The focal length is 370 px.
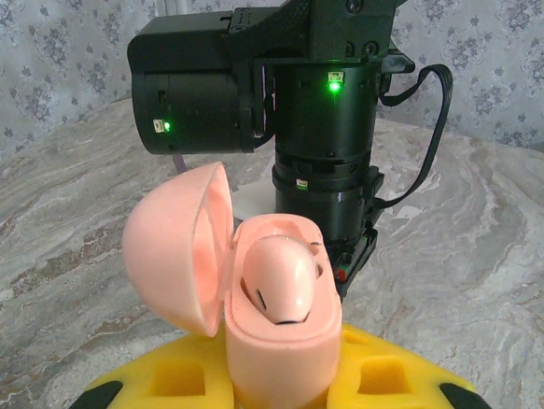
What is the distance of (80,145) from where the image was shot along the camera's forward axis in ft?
1.66

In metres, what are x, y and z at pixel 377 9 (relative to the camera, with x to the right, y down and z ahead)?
(0.040, -0.074, 0.139)

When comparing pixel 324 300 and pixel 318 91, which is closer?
pixel 324 300

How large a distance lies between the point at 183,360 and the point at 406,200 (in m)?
0.40

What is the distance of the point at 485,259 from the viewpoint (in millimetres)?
359

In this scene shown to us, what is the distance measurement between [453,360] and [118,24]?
0.68 meters

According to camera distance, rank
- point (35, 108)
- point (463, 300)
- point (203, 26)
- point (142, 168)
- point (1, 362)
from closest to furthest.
1. point (203, 26)
2. point (1, 362)
3. point (463, 300)
4. point (142, 168)
5. point (35, 108)

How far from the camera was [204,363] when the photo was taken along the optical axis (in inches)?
2.63

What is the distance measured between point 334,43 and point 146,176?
1.161 ft

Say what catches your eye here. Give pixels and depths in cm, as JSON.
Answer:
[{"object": "open charging case", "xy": [279, 358], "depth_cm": 5.5}]

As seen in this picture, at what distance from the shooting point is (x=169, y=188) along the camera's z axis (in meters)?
0.07

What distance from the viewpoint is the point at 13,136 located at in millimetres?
507

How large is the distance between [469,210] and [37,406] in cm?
44.2

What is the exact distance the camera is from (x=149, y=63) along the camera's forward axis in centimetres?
17.5

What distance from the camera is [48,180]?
1.449 feet

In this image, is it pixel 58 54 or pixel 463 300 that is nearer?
pixel 463 300

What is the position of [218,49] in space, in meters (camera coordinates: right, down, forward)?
(-0.025, -0.072, 0.170)

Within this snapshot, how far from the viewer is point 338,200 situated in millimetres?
208
